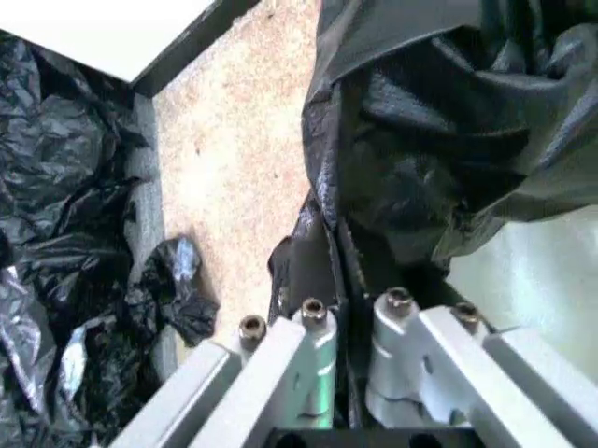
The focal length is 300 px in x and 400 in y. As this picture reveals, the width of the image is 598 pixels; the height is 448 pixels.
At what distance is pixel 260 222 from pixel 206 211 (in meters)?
0.134

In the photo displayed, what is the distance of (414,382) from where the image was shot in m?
0.083

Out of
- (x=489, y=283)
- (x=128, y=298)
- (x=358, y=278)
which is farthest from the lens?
(x=128, y=298)

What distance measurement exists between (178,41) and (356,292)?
0.600 m

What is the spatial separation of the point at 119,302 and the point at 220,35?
44.4cm

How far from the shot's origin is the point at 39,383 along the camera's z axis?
564 mm

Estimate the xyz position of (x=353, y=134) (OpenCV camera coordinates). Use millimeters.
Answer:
(23, -27, 123)

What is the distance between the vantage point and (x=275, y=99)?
0.512 meters

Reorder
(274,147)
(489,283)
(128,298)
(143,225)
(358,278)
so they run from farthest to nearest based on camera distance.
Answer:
1. (143,225)
2. (128,298)
3. (274,147)
4. (489,283)
5. (358,278)

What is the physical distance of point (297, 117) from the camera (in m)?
0.490

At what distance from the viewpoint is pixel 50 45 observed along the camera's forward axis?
52.4cm

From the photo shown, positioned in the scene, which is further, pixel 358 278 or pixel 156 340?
pixel 156 340

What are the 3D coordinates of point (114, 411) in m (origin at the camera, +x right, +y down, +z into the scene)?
(-0.355, 0.273, 0.587)

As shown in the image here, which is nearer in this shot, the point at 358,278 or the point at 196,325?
the point at 358,278

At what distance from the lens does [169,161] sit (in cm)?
66.1

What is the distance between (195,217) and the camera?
0.613 m

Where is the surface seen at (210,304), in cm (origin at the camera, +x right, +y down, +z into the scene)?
(-16.0, 11.2, 56.6)

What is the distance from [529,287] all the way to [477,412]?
338 mm

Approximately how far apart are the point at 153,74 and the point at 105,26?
127 millimetres

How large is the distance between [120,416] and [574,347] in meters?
0.713

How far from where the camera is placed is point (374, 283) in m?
0.096

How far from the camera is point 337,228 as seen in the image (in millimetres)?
125
